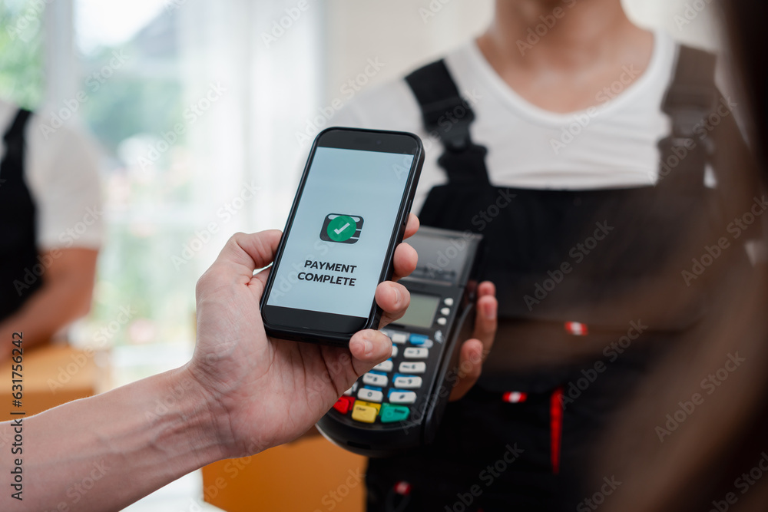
A grasp on the black phone case requires a jaw opening of about 7.8 centimetres.
The smartphone has a width of 7.8 centimetres.
At its longest, the black phone case measures roughly 15.5 centimetres.
Between the card payment terminal and the smartphone, the bigger item is the card payment terminal.
From the card payment terminal @ [416, 353] to the smartphone @ [341, 235] it is 11.0 centimetres.
